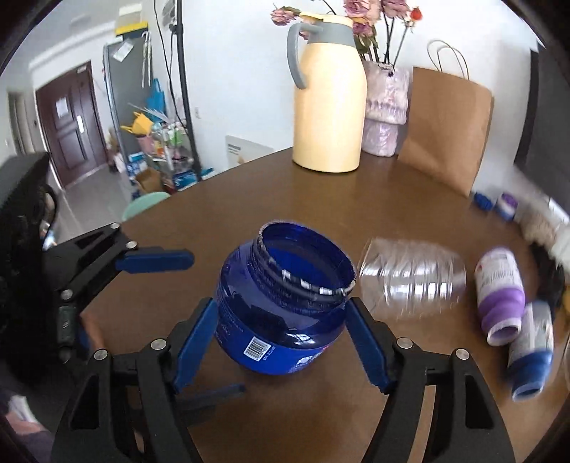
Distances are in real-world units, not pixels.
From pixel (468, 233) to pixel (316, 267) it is 314 millimetres.
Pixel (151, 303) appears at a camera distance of 187 millimetres.
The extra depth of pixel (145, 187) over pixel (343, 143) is 1210 millimetres.
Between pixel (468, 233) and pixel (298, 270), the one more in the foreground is pixel (298, 270).
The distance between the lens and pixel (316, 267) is 132 millimetres.
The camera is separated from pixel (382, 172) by 401 millimetres.
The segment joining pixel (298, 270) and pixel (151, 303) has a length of 158 millimetres.
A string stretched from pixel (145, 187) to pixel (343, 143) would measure 1771 millimetres.
